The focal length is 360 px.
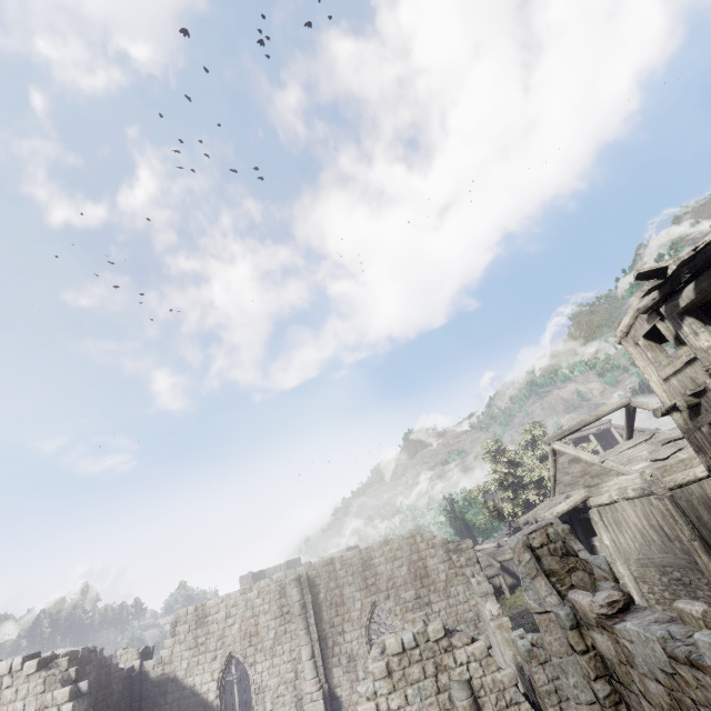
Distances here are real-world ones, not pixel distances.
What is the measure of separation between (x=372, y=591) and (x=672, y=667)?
18562 mm

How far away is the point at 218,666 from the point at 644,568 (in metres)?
21.5

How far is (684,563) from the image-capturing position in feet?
41.0

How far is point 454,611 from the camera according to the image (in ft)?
63.1

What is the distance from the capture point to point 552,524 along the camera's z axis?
812 centimetres

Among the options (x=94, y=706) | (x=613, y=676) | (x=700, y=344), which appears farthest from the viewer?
(x=94, y=706)

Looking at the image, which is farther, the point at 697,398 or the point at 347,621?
the point at 347,621

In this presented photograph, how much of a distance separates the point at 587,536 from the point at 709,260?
1545 cm

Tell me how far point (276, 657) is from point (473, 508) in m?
35.4

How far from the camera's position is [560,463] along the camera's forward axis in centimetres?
1869

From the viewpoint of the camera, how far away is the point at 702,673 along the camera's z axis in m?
3.92

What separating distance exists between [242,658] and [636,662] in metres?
21.2

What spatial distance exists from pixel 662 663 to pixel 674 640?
1.09ft

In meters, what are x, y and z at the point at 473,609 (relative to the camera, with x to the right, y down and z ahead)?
(6.30, 13.52, 18.94)

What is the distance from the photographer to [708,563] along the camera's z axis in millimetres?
11562

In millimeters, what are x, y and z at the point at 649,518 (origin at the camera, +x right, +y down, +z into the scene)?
(11197, 6202, 13547)

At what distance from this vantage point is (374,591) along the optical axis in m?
20.0

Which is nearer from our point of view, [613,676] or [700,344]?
[613,676]

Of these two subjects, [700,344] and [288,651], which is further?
[288,651]

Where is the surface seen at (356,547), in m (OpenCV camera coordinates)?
(0.11, 36.56, 67.81)

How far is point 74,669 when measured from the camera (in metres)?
12.3

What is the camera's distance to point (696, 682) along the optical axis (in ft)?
13.4

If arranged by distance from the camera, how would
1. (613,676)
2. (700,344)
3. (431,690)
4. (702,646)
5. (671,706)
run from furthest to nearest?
(431,690), (700,344), (613,676), (671,706), (702,646)
